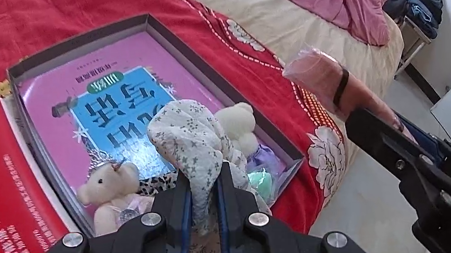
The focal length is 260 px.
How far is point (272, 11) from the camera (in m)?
0.538
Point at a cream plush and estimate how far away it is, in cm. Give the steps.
Pixel: (240, 123)
Edges: (230, 106), (257, 150)
Size in pixels = √((257 - 230)² + (150 - 106)²) = 52 px
Actual size ≈ 5.6 cm
Depth = focal length · actual size / size in pixels = 260 · 5.6 / 52 = 28.0 cm
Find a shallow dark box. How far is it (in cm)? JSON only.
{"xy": [76, 45], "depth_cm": 30.5}
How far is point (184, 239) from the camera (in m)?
0.073
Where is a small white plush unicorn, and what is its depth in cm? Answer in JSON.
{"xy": [109, 183], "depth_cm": 18.4}
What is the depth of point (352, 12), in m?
0.619
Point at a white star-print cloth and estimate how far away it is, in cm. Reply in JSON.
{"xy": [192, 134], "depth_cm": 11.8}
